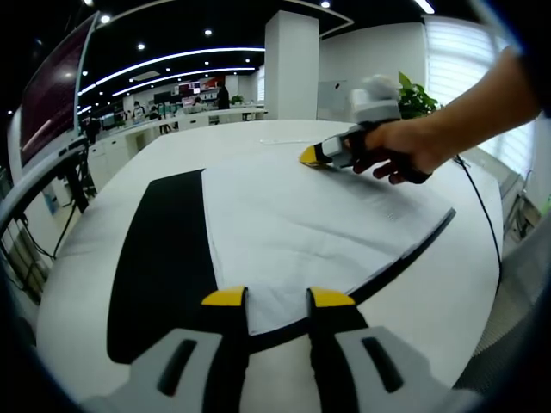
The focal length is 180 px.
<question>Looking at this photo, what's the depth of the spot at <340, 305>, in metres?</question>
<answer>0.08</answer>
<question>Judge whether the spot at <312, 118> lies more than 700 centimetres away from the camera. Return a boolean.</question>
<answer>false</answer>
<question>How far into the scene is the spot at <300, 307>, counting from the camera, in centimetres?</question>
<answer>11</answer>
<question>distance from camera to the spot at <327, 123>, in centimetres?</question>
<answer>101</answer>
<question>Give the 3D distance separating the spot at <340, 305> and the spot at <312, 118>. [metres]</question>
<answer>3.22</answer>
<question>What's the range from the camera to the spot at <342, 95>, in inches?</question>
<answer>106</answer>
